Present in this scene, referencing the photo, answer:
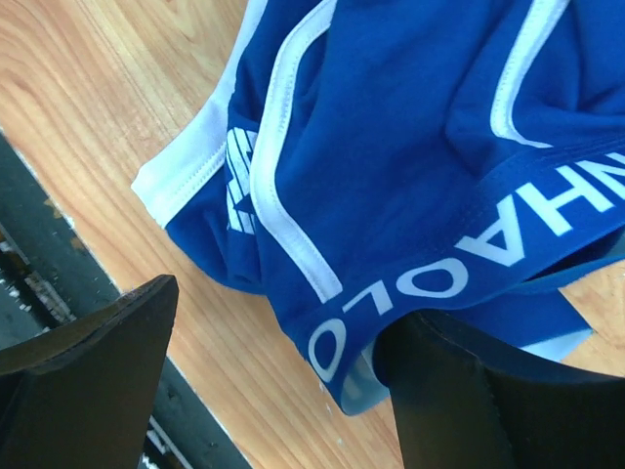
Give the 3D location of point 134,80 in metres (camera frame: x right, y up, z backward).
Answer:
(-0.065, 0.056, -0.149)

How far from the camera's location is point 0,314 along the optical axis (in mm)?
164

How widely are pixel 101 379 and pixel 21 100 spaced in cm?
11.8

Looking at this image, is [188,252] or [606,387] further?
[188,252]

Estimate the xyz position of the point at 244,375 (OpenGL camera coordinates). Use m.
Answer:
(-0.029, -0.059, -0.176)

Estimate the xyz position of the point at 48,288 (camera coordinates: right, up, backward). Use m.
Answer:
(-0.113, -0.023, -0.173)

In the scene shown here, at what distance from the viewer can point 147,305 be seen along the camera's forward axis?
118 millimetres

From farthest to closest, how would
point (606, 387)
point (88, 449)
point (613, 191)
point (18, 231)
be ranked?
1. point (18, 231)
2. point (613, 191)
3. point (88, 449)
4. point (606, 387)

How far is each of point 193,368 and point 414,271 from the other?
0.343ft

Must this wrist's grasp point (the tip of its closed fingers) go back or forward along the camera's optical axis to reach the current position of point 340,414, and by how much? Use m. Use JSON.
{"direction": "forward", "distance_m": 0.033}

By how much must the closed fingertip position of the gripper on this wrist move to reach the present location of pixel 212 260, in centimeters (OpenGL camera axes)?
(-2.3, 0.9, 0.0)

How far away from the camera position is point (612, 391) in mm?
44

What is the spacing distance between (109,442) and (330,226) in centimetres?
8.3

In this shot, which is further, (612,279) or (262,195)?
(612,279)

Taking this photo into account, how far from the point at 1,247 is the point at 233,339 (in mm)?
103

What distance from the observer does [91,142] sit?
0.501ft

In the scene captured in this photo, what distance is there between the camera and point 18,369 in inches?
2.57

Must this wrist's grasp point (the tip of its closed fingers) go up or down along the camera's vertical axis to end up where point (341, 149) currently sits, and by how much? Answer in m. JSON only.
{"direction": "up", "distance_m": 0.045}

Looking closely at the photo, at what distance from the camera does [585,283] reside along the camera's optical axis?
0.575 feet

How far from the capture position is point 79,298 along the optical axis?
17.6cm

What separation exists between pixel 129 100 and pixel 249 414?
0.447 ft

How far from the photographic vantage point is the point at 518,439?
0.06 metres

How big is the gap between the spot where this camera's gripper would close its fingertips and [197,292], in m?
0.04

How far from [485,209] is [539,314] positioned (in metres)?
0.04

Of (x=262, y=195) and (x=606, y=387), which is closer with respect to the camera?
(x=606, y=387)

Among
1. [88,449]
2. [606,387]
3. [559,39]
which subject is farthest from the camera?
[559,39]

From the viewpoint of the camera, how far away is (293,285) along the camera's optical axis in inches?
5.36
